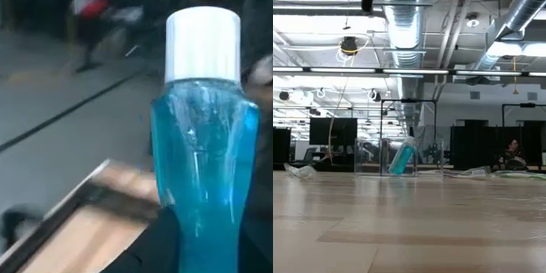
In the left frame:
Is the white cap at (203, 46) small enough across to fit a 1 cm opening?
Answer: no
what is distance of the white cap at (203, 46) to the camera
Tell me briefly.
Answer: Somewhere near 9.7 cm.
